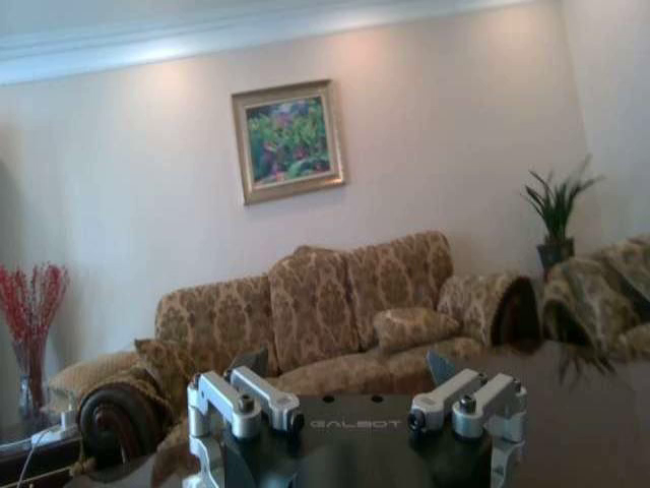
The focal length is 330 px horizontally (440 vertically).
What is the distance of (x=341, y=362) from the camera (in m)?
1.776

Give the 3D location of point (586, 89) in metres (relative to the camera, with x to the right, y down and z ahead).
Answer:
(2.208, -1.018, 2.805)

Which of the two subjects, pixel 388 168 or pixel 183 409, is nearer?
pixel 183 409

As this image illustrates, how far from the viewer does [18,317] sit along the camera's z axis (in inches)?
79.29

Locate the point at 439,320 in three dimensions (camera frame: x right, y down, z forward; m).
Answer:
(0.592, 0.288, 1.764)

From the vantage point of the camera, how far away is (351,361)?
176.1cm

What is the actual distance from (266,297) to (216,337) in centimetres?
35.5

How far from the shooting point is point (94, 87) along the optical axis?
2401 millimetres

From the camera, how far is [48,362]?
218.5 centimetres

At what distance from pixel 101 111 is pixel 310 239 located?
1678 millimetres

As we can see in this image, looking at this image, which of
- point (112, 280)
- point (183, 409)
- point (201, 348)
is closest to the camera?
point (183, 409)

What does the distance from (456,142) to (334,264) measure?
1.309 m

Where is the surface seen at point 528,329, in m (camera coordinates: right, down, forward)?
(1.023, 0.311, 1.677)

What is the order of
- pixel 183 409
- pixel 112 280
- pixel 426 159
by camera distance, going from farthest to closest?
pixel 426 159
pixel 112 280
pixel 183 409

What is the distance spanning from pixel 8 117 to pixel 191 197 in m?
1.327

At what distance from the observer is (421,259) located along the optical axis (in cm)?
222.6

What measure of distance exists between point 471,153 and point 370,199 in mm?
902

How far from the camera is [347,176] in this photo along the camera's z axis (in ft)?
8.353

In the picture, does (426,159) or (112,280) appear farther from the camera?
(426,159)

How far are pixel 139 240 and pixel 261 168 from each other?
94.4 centimetres

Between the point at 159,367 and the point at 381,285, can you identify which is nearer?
the point at 159,367

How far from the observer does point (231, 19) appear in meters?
2.484

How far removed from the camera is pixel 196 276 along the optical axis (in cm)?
234.7
